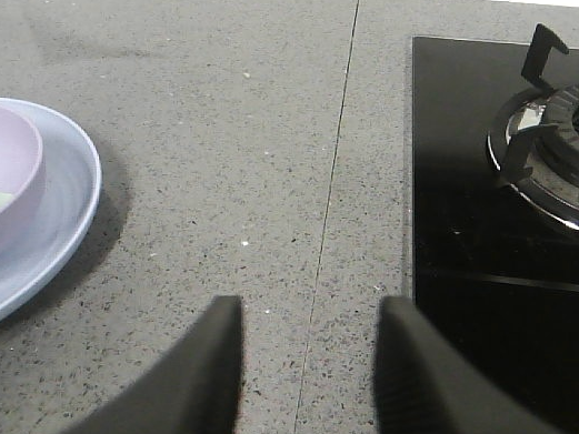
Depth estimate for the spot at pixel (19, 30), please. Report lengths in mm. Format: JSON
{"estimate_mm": 581}
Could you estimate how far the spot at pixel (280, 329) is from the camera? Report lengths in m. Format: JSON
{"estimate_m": 0.323}
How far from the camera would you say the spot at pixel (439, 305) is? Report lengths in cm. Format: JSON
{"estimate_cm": 33.0}
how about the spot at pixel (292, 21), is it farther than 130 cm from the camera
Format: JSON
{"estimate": false}
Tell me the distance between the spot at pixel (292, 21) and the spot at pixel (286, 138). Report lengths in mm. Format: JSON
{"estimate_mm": 203}
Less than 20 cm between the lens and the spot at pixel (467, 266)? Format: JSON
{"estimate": false}
